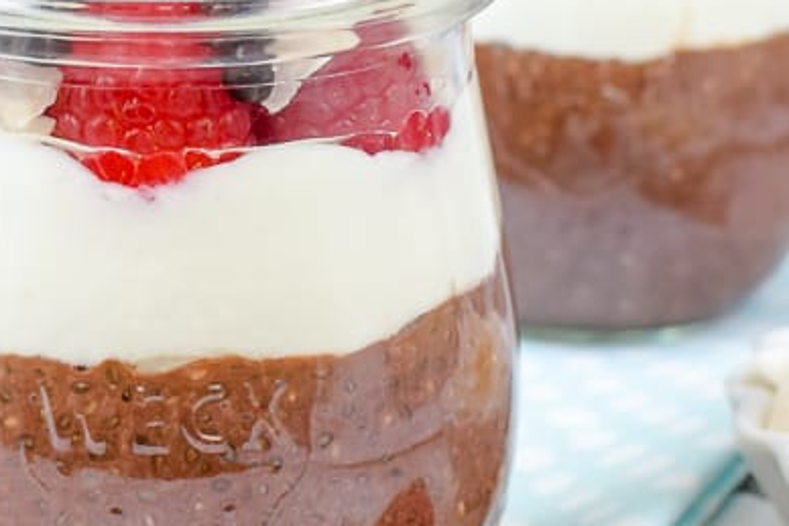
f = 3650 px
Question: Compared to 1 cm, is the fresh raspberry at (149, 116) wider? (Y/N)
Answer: Y

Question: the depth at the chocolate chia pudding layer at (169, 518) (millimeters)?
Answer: 376 mm

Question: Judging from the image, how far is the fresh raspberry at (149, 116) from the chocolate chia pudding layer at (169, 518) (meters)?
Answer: 0.043 m

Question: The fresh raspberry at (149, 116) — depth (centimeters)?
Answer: 36.6 cm

